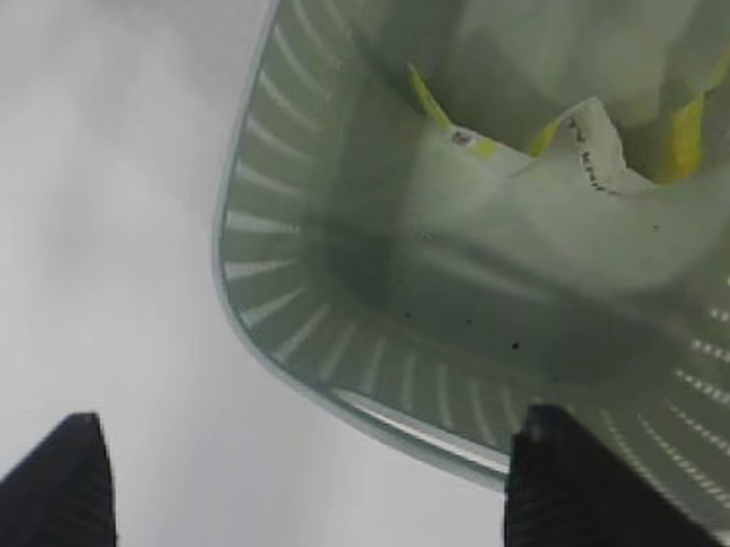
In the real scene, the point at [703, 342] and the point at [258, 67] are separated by 15.6 centimeters, point to point.
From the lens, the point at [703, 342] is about 28.7 centimeters away.
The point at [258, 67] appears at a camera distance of 21.7 centimeters.
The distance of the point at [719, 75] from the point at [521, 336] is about 9.8 centimeters.
